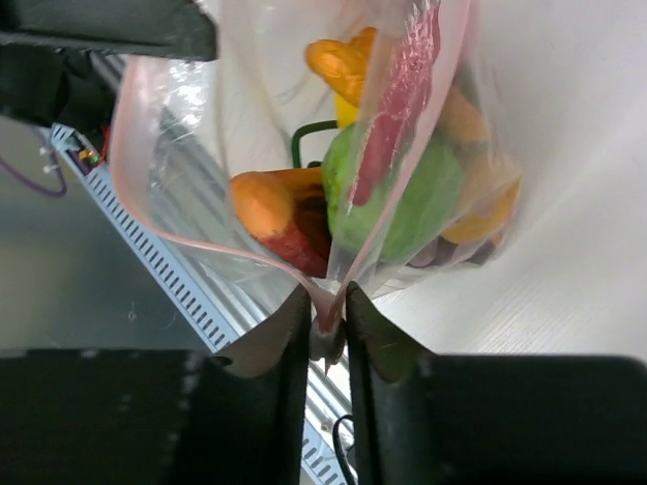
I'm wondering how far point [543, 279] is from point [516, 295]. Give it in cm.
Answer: The distance is about 3 cm.
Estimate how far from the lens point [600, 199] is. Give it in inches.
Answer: Looks like 13 in.
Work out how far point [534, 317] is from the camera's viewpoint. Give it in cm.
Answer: Roughly 36 cm.
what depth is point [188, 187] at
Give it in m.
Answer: 0.48 m from the camera.
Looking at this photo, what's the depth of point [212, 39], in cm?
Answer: Roughly 15 cm from the viewpoint.
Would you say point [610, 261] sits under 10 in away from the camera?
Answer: no
